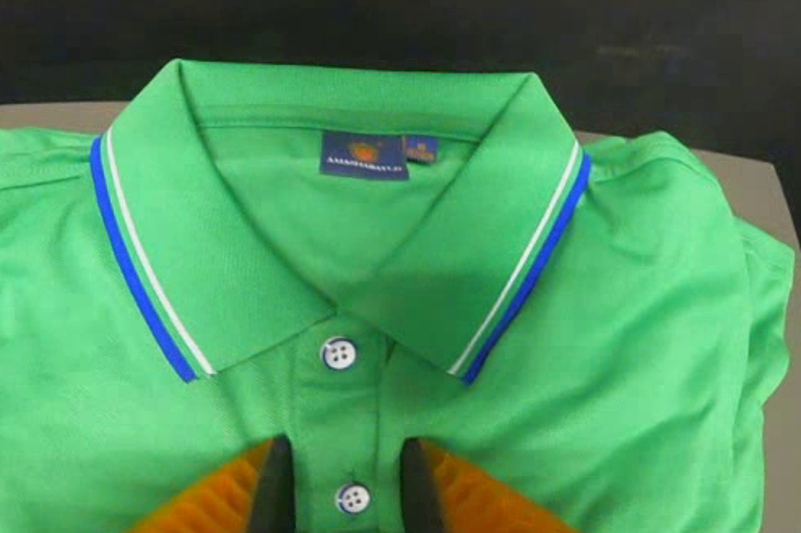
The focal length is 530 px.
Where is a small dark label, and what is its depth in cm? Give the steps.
Pixel: (366, 158)
Edges: (322, 152), (404, 160)
Size in the image = sqrt((404 - 322)**2 + (160 - 152)**2) = 82 px
Real size ~ 2.7 cm
Distance from the camera = focal length * real size / size in the image = 530 * 2.7 / 82 = 17.5 cm
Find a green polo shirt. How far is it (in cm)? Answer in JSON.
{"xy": [207, 288], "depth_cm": 13.9}
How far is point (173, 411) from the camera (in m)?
0.127
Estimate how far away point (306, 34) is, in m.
0.591
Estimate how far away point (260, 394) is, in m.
0.133
